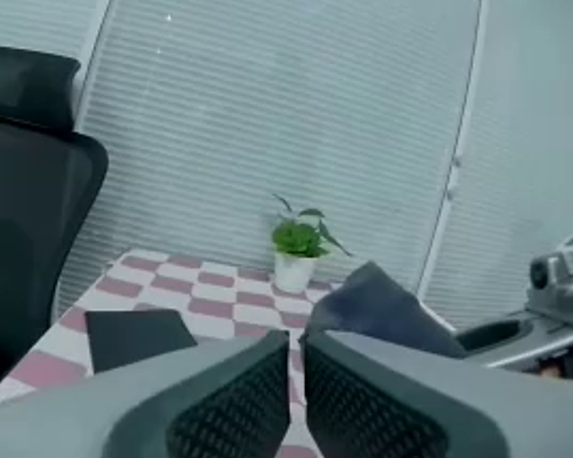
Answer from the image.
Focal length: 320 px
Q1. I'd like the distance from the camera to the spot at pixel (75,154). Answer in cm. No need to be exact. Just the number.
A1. 64

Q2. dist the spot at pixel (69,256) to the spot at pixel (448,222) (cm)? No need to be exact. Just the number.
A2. 114

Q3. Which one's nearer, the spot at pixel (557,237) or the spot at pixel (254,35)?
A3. spot at pixel (254,35)

